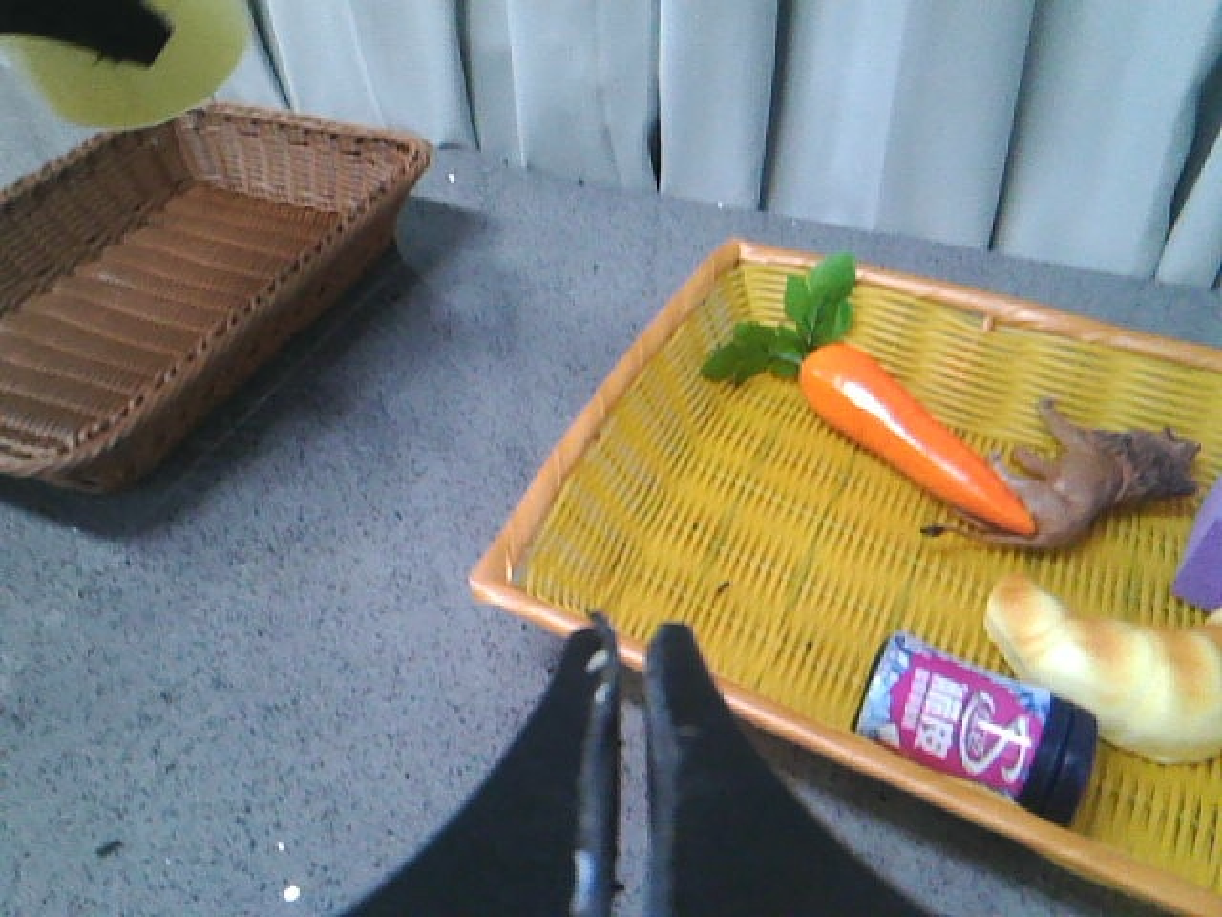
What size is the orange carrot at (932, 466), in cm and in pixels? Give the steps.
Actual size ≈ 13.1 cm
Endpoints: (810, 354), (1000, 528)
Apparent size = √((1000 − 810)² + (528 − 354)²) = 258 px
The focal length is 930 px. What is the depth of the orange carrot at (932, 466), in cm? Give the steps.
Distance from the camera = focal length × actual size ÷ apparent size = 930 × 13.1 ÷ 258 = 47.2 cm
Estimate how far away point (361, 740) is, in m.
0.40
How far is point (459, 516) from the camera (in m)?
0.49
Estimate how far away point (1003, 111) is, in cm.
60.0
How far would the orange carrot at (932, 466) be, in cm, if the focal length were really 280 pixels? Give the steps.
Distance from the camera = focal length × actual size ÷ apparent size = 280 × 13.1 ÷ 258 = 14.2 cm
